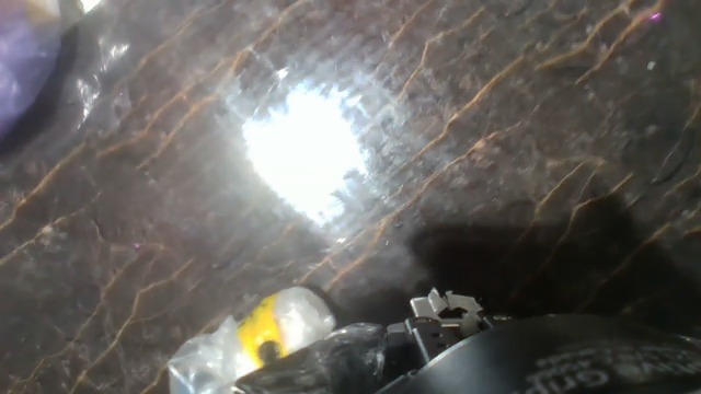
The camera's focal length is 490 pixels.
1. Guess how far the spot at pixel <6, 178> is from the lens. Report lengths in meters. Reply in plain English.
The distance between the lens and the spot at pixel <6, 178> is 0.333 m.
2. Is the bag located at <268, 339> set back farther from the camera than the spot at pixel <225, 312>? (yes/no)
No
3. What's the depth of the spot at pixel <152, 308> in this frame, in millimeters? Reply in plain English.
From where the picture was taken, the spot at pixel <152, 308> is about 334 mm away.
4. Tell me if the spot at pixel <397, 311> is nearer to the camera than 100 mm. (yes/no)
No
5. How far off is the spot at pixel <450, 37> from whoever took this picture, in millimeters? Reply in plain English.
The spot at pixel <450, 37> has a depth from the camera of 328 mm.
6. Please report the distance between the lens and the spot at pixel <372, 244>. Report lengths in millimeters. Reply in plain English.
The spot at pixel <372, 244> has a depth from the camera of 332 mm.
